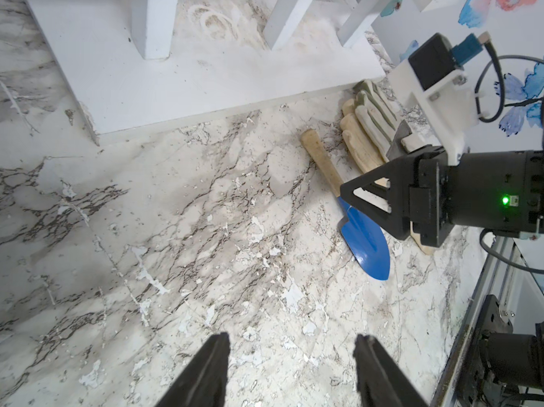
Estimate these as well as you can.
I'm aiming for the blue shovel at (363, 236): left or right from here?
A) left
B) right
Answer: B
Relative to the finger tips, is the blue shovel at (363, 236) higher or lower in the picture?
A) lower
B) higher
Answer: B
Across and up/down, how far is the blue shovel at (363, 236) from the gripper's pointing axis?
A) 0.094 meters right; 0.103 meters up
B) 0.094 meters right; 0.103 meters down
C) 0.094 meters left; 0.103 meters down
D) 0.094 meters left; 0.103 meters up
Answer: B
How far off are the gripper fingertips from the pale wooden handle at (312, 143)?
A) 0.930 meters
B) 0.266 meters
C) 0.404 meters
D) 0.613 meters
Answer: B
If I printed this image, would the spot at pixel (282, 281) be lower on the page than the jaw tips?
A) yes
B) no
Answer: B
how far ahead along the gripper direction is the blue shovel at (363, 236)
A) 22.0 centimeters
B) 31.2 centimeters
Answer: A
